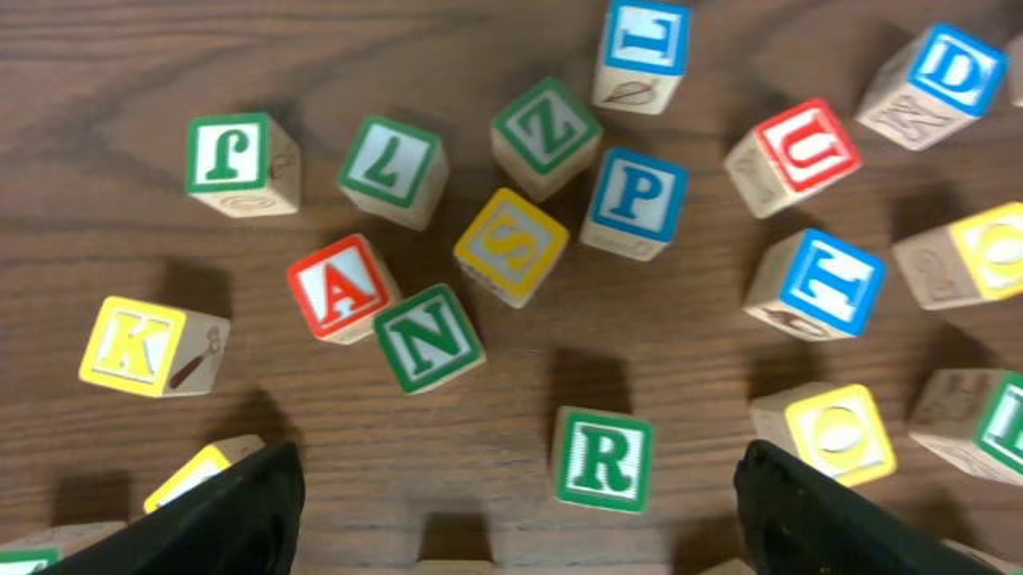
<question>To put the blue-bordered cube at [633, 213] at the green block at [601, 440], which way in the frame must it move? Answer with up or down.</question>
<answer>down</answer>
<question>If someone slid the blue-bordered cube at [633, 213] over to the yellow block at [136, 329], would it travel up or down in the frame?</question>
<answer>down</answer>
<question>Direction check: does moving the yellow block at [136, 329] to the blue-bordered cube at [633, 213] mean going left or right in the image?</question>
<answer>right</answer>
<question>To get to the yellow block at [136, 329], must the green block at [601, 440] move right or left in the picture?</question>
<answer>left</answer>
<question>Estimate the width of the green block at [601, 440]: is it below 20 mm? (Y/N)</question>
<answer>N</answer>
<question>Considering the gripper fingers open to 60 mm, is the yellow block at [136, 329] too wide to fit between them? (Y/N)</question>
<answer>N</answer>
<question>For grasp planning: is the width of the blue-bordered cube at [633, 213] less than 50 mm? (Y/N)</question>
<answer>Y</answer>
